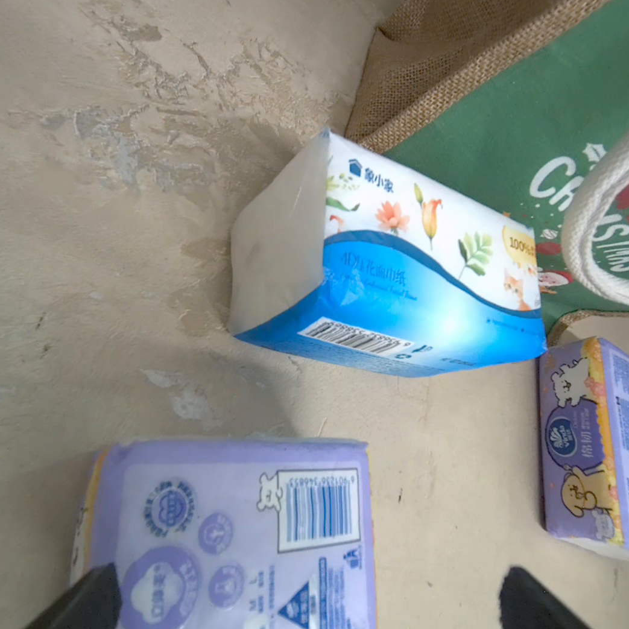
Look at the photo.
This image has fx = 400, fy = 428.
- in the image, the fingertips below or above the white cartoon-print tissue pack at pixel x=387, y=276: Below.
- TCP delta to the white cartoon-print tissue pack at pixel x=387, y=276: 2.6 cm to the right / 3.7 cm up / 7.6 cm forward.
